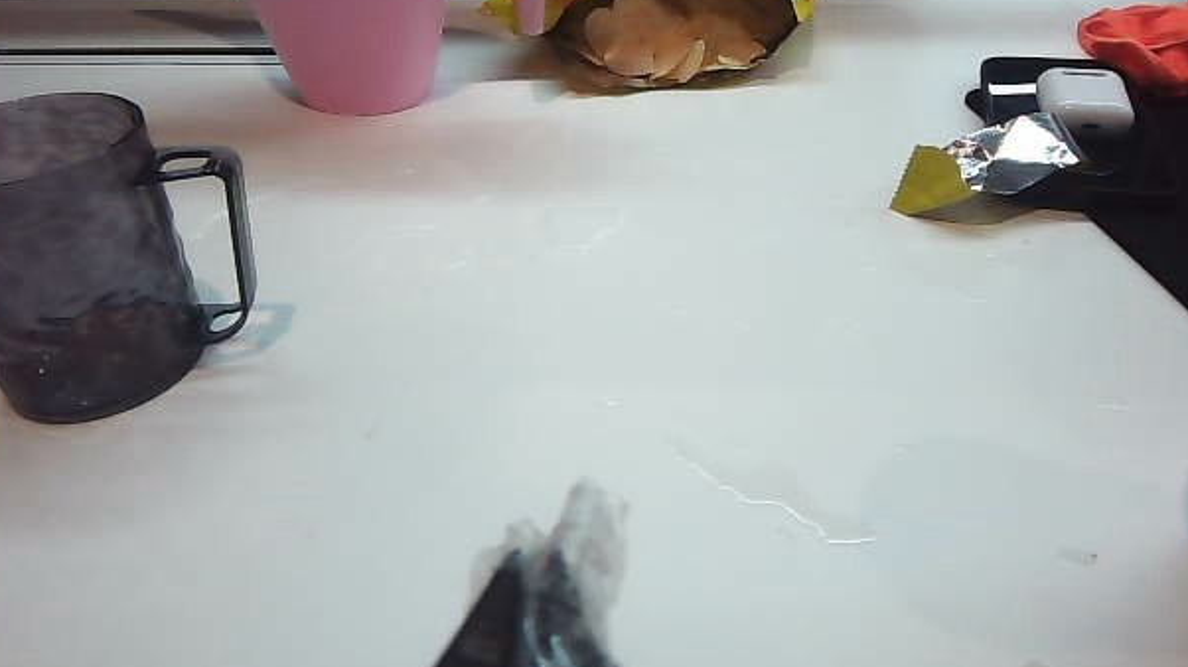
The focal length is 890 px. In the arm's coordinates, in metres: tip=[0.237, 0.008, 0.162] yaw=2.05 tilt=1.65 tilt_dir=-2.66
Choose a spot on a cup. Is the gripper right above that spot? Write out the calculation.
Cup: at (75, 253)
Spot straight below the gripper: below the picture
Error right in the picture ≈ -0.175 m
Error up in the picture ≈ 0.186 m
Picture right, in the arm's axes = (cos(yaw), sin(yaw)) = (cos(2.05), sin(2.05)) = (-0.461, 0.887)
Picture up, in the arm's axes = (-sin(yaw), cos(yaw)) = (-0.887, -0.461)
Move = error right · picture right + error up · picture up = -0.175 · (-0.461, 0.887) + 0.186 · (-0.887, -0.461) = (-0.084, -0.241) m
Target = tip + move = (0.237, 0.008) + (-0.084, -0.241) = (0.153, -0.233) m
Length of the move = √((-0.084)² + (-0.241)²) = 0.255 m
Lined up (within 0.02 m)? 0.255 ≥ 0.02, so no
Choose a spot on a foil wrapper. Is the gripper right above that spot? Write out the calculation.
Foil wrapper: at (973, 168)
Spot straight below the gripper: below the picture
Error right in the picture ≈ 0.163 m
Error up in the picture ≈ 0.315 m
Picture right, in the arm's axes = (cos(yaw), sin(yaw)) = (cos(2.05), sin(2.05)) = (-0.461, 0.887)
Picture up, in the arm's axes = (-sin(yaw), cos(yaw)) = (-0.887, -0.461)
Move = error right · picture right + error up · picture up = 0.163 · (-0.461, 0.887) + 0.315 · (-0.887, -0.461) = (-0.355, -0.001) m
Target = tip + move = (0.237, 0.008) + (-0.355, -0.001) = (-0.118, 0.007) m
Length of the move = √((-0.355)² + (-0.001)²) = 0.355 m
Lined up (within 0.02 m)? 0.355 ≥ 0.02, so no
